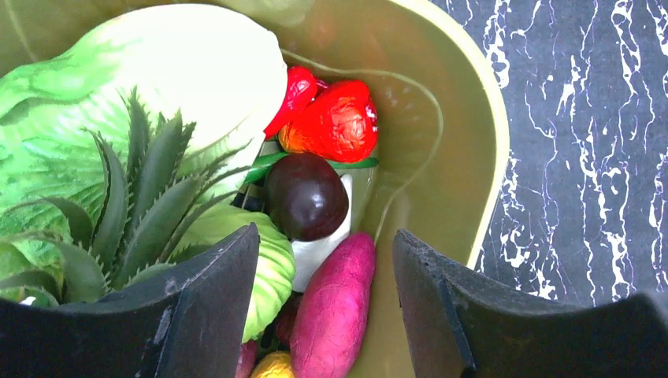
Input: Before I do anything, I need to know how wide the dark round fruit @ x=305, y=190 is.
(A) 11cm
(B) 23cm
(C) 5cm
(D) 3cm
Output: C
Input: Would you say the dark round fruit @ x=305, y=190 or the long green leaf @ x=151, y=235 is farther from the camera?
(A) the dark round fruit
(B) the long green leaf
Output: A
